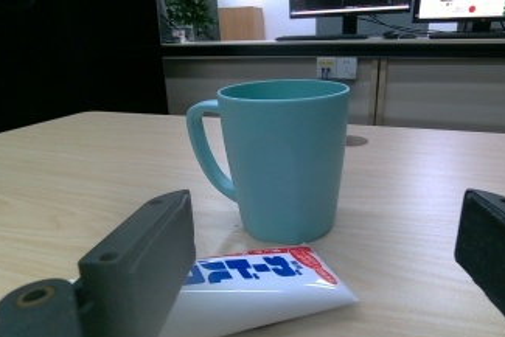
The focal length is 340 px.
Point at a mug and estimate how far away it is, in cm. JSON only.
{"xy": [283, 115], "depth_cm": 18.9}
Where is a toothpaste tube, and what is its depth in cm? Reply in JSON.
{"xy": [258, 288], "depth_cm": 16.3}
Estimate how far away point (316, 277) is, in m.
0.18
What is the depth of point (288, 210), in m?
0.22
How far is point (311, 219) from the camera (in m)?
0.23
